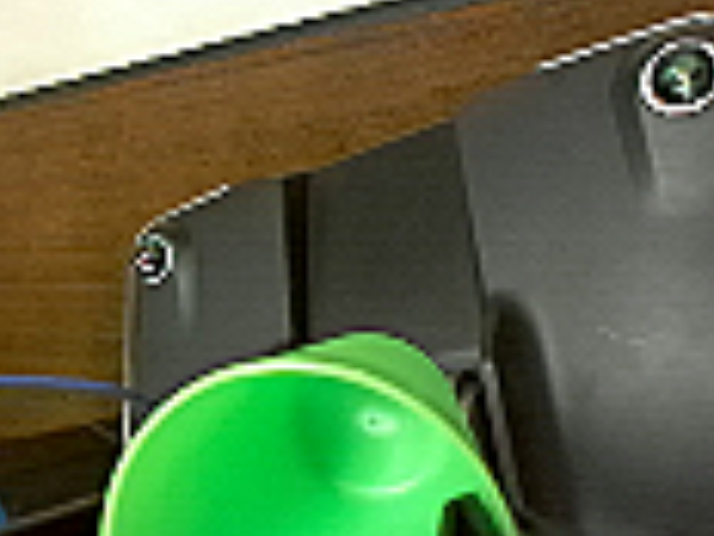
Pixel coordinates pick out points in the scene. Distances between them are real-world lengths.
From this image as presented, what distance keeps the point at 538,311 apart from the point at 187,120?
31.45 inches

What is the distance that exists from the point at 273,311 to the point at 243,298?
44 millimetres

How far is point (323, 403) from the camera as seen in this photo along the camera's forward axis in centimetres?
17.9

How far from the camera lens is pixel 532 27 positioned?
0.726 meters

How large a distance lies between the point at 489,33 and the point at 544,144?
0.391m

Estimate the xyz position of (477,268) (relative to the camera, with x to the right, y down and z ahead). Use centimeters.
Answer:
(10.3, 0.0, 47.1)

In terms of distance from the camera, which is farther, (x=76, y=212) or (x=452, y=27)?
(x=76, y=212)

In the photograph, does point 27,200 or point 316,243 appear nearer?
point 316,243

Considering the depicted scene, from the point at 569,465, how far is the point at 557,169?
0.725 feet

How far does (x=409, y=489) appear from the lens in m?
0.175

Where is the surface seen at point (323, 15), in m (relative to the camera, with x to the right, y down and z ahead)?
(-0.051, -0.398, 0.888)

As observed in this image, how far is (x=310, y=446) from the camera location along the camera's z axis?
0.183 m

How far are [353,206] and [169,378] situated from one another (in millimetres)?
269

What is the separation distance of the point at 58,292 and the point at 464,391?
1.016m

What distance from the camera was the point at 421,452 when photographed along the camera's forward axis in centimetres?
17.4

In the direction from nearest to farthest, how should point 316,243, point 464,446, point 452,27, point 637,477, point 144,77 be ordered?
point 464,446 < point 637,477 < point 316,243 < point 452,27 < point 144,77

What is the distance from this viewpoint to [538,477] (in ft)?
1.255

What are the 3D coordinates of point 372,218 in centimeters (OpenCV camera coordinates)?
(1.6, -4.9, 55.6)

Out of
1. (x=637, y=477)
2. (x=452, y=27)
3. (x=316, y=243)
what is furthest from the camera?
(x=452, y=27)

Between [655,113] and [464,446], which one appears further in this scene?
[655,113]

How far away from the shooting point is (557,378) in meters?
0.392

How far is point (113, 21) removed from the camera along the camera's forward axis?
105.6cm

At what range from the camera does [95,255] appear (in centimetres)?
110.1
